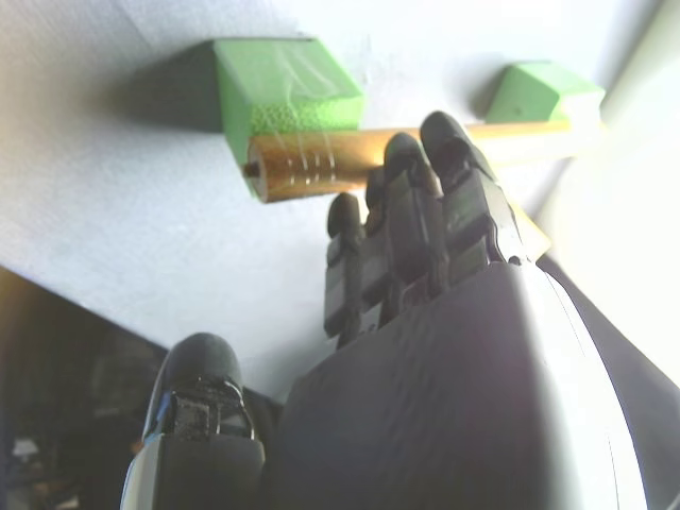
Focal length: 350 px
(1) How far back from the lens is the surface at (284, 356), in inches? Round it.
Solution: 20 inches
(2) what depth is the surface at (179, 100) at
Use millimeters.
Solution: 207 millimeters
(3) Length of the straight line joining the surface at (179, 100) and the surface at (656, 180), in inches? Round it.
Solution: 20 inches
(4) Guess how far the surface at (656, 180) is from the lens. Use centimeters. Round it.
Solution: 42 centimeters
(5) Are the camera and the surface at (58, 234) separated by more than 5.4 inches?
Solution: yes
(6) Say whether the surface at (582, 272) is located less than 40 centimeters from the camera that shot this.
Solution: no
